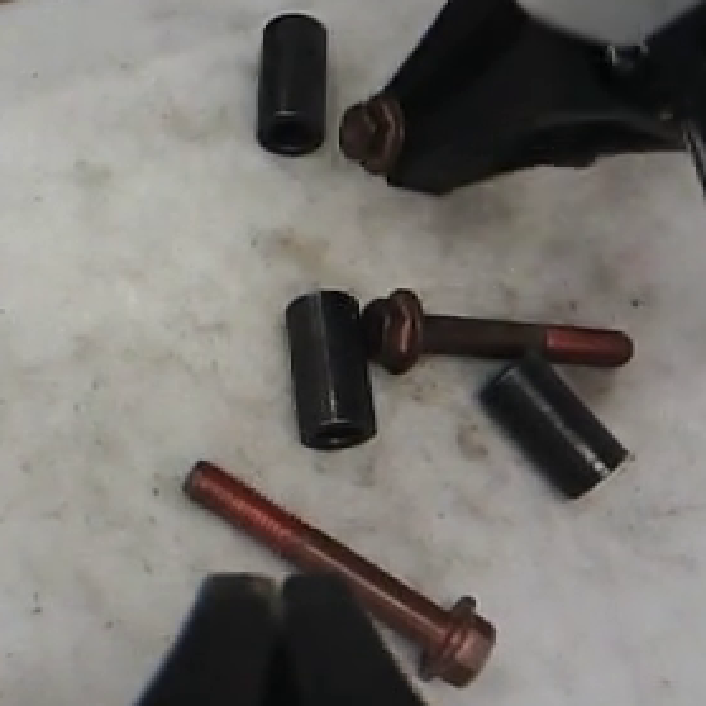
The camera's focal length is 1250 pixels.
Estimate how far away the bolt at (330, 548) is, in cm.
26.1
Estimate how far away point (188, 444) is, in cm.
27.7
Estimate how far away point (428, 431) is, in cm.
29.7
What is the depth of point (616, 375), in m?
0.322
